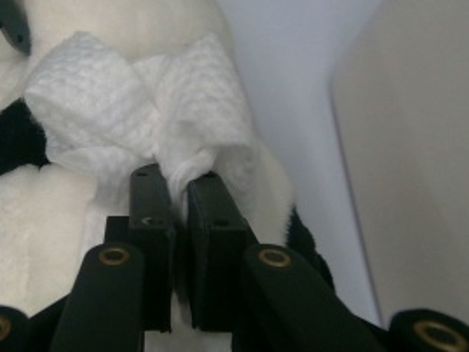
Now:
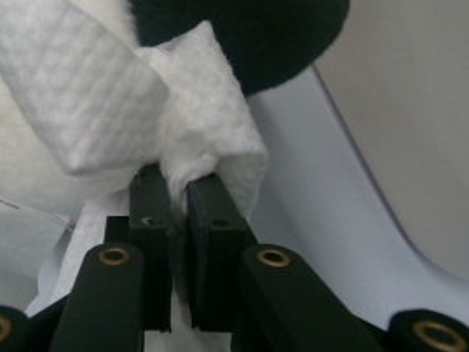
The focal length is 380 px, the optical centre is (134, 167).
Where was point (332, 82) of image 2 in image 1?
[373, 242]
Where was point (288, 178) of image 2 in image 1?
hidden
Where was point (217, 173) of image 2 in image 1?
on the gripper
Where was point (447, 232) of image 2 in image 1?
out of view
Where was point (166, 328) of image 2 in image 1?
on the gripper
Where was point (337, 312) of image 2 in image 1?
on the gripper
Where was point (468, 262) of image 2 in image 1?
out of view
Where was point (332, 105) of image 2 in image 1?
[366, 259]
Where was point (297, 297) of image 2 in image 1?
on the gripper
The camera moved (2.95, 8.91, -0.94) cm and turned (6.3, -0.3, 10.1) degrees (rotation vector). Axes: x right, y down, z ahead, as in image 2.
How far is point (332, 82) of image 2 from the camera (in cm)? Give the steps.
Match in image 1: (373, 242)
Lens distortion: small
Corrected for the turn = (373, 242) rotated by (-6.3, 0.3, -10.1) degrees = (395, 242)
Shift in y = 242 - 82 = 160 px
Pixels from centre = 242 - 167 = 75 px
Depth = (focal length · move down - pixels from centre · move ahead) / shift = (380 · 8.91 - 75 · (-0.94)) / 160 = (3385.8 - (-70.5)) / 160 = 3456.3 / 160 = 21.6 cm
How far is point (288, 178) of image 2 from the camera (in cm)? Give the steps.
Match in image 1: hidden, so can't triangulate
Depth by eye ≈ 20.9 cm
